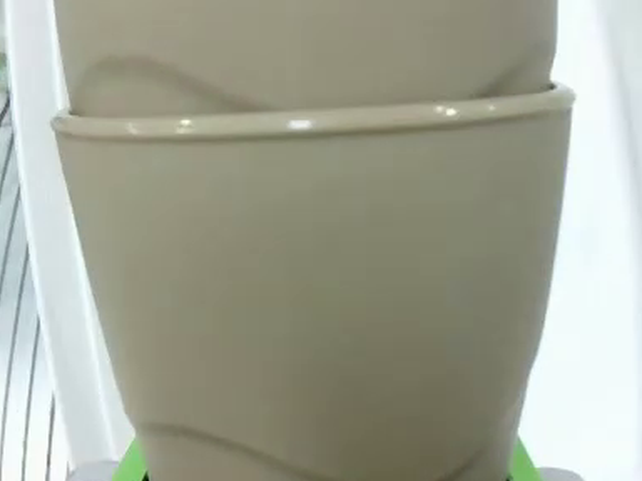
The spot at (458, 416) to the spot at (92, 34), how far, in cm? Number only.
6.4
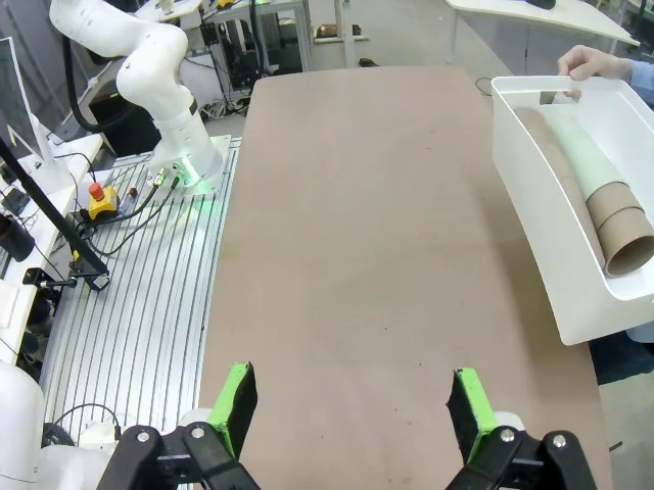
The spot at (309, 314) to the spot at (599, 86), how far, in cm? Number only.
59.3
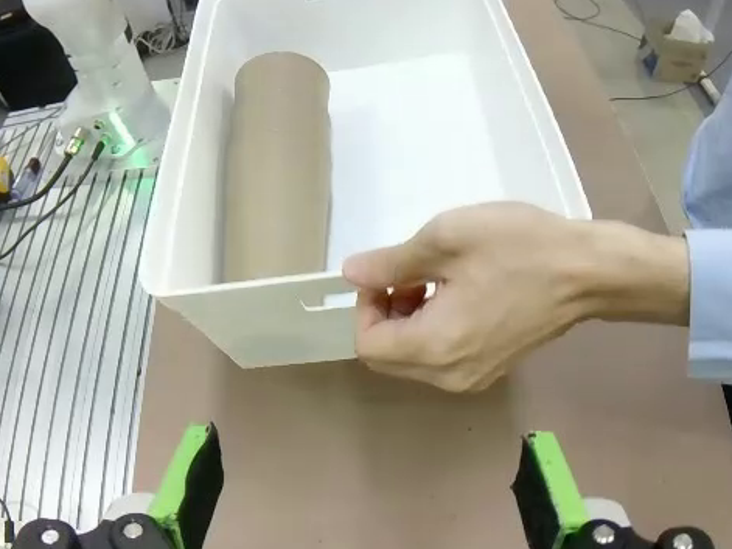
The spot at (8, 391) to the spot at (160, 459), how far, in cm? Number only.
36.6
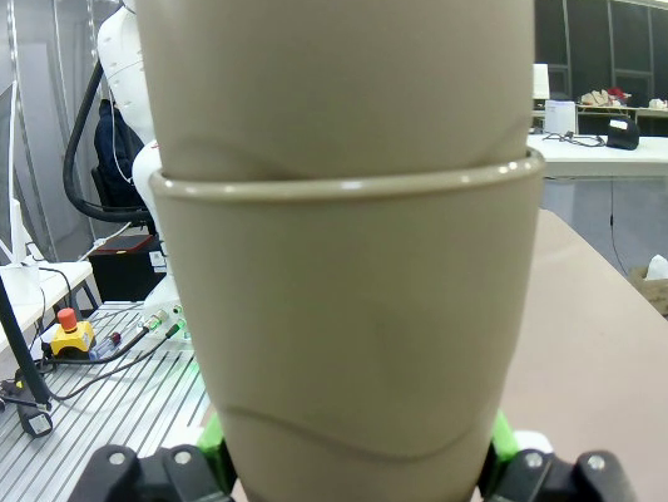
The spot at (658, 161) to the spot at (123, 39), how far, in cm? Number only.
189.1
